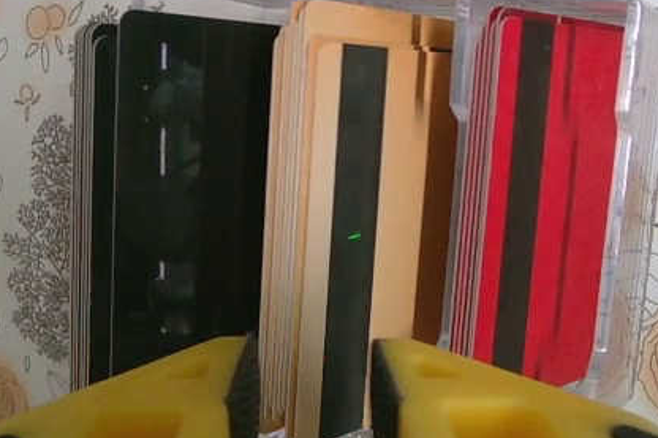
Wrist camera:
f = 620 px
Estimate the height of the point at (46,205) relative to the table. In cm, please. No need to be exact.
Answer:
0
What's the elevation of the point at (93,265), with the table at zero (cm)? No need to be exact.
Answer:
8
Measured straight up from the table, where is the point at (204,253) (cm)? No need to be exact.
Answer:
6
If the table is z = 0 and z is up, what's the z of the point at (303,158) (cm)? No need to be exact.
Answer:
6
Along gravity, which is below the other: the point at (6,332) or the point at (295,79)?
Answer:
point at (6,332)
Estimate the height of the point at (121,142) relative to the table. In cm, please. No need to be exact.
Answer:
8
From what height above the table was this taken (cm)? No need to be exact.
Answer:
18
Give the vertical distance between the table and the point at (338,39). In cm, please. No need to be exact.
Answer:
6
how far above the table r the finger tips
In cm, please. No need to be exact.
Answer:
9
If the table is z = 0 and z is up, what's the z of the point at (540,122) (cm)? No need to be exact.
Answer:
4
